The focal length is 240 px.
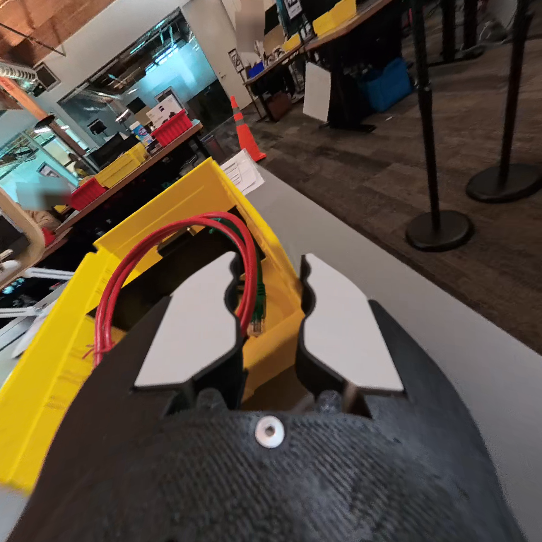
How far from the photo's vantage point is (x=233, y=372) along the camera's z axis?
0.074 m

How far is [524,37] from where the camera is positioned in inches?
27.70

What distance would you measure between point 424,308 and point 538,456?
81mm

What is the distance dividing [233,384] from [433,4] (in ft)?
20.156

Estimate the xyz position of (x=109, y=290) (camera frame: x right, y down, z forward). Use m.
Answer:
(-0.128, 0.015, 0.188)

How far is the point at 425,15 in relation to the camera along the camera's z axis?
3.474 meters

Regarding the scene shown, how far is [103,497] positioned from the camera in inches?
1.64

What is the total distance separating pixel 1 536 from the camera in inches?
8.46

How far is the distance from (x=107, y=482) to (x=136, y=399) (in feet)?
0.060

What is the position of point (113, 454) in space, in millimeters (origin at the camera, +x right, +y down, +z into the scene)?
(-33, 38, 50)

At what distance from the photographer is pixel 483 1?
206.4 cm

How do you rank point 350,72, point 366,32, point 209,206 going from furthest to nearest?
point 350,72, point 366,32, point 209,206

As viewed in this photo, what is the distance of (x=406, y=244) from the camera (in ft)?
3.561

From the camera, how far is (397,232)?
3.798 ft

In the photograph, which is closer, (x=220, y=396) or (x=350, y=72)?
(x=220, y=396)

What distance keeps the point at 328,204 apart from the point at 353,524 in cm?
168.2

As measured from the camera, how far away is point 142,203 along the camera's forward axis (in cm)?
191.2

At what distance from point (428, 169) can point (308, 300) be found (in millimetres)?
1005

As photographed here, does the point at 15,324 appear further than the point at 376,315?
Yes

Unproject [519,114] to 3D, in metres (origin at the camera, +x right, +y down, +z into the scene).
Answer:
(1.344, -0.846, 1.262)

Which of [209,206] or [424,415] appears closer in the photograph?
[424,415]

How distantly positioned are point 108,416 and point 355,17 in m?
2.327

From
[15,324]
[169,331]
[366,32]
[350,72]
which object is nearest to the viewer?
[169,331]
